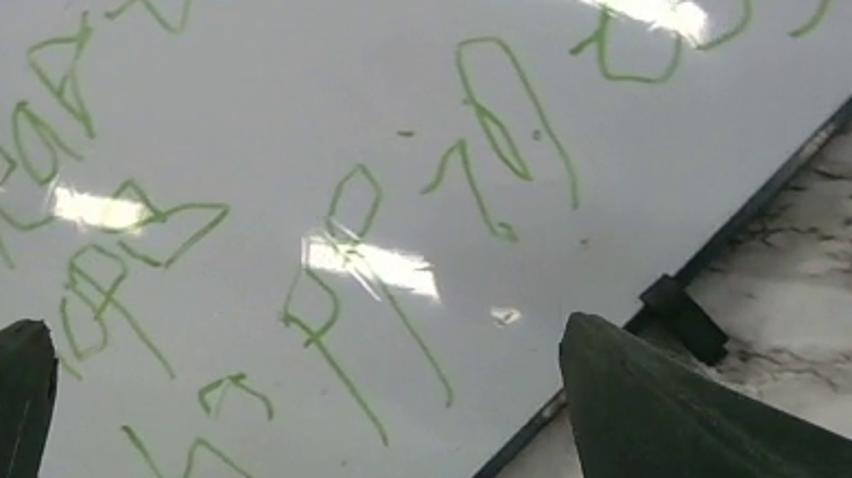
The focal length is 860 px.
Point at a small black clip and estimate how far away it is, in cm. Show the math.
Position in the image: (669, 302)
Endpoints: (653, 286), (724, 357)
Apparent size = sqrt((724 - 653)^2 + (357 - 286)^2) = 100 px
True size: about 3.6 cm
Distance from the camera = focal length * true size / apparent size = 860 * 3.6 / 100 = 31.0 cm
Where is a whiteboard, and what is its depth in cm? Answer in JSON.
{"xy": [440, 3], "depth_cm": 32.5}
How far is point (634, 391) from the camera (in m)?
0.116
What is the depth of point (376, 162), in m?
0.332
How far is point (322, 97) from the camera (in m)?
0.338
